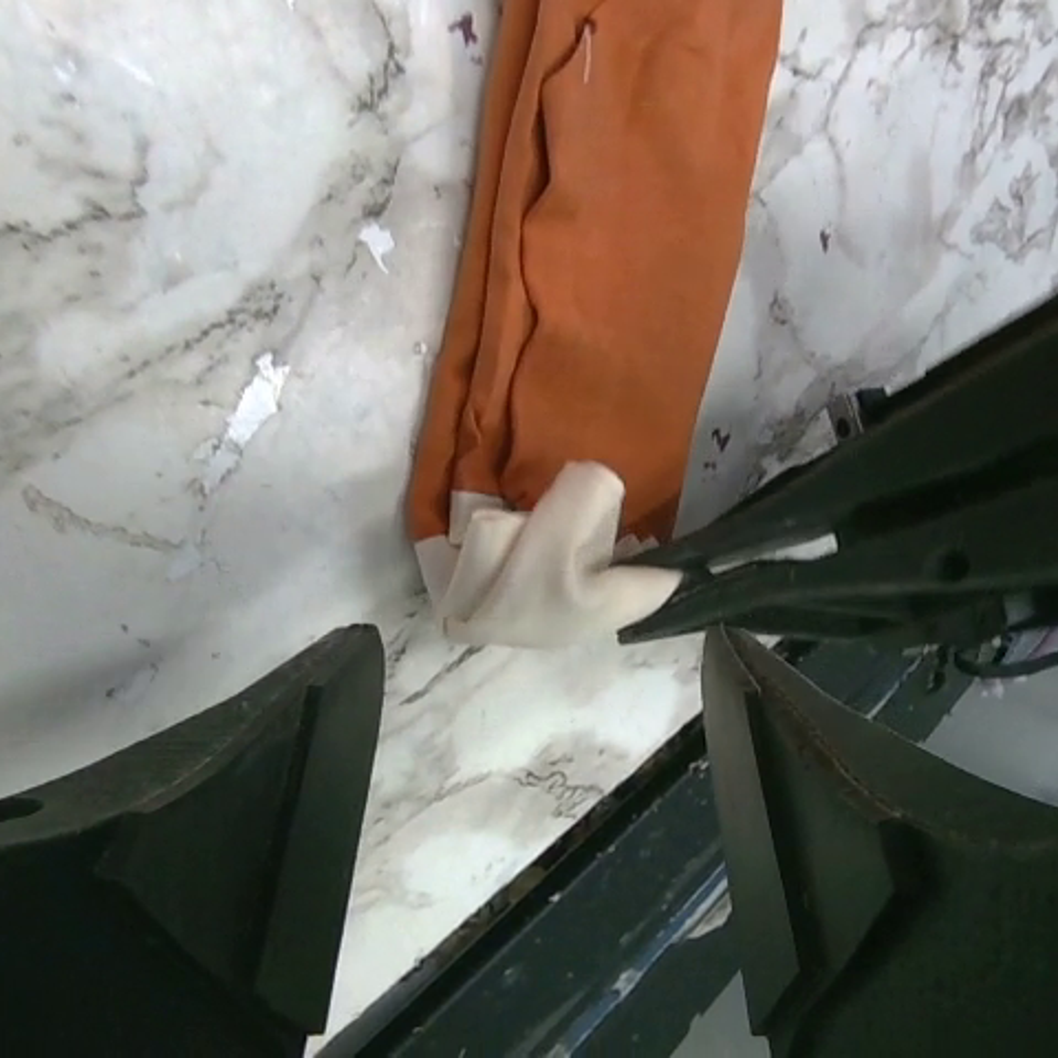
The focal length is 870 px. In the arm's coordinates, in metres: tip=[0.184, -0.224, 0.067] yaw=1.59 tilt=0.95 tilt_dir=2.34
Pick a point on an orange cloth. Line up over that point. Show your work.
Orange cloth: at (624, 104)
Where the gripper would land: (364, 576)
Error right in the image ≈ 0.069 m
Error up in the image ≈ 0.101 m
Image right, in the arm's axes = (cos(yaw), sin(yaw)) = (cos(1.59), sin(1.59)) = (-0.019, 1.000)
Image up, in the arm's axes = (-sin(yaw), cos(yaw)) = (-1.000, -0.019)
Move = error right × image right + error up × image up = 0.069 × (-0.019, 1.000) + 0.101 × (-1.000, -0.019) = (-0.102, 0.067) m
Target = tip + move = (0.184, -0.224) + (-0.102, 0.067) = (0.082, -0.157) m
Distance to move = √((-0.102)² + 0.067²) = 0.122 m
Lined up already (within 0.02 m)? 0.122 ≥ 0.02, so no
